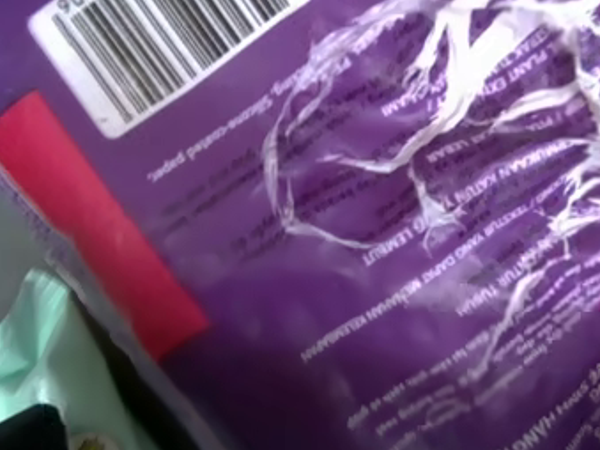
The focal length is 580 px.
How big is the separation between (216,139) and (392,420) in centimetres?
4.3

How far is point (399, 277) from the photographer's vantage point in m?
0.075

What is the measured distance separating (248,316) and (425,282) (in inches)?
0.92

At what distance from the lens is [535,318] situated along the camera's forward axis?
0.247 feet

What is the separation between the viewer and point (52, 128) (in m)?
0.075

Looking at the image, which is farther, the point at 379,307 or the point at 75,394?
the point at 75,394

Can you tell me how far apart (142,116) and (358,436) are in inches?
1.97

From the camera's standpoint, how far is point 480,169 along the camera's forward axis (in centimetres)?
7.6

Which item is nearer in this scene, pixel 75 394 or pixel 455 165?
pixel 455 165

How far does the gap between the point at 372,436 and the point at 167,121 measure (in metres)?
0.049

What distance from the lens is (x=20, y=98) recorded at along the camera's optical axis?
7.5 centimetres

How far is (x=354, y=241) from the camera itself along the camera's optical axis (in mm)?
75

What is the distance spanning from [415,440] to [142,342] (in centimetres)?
3.8

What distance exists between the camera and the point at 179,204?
74 mm

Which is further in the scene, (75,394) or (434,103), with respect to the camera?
(75,394)

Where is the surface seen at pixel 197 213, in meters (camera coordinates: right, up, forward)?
(-0.013, 0.001, 0.074)

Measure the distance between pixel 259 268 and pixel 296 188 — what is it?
0.44 inches

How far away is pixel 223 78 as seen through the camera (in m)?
0.075

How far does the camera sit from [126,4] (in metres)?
0.075

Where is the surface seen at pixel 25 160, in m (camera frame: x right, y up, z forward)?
(-0.034, 0.008, 0.075)

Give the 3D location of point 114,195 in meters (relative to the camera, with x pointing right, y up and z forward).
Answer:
(-0.023, 0.004, 0.074)
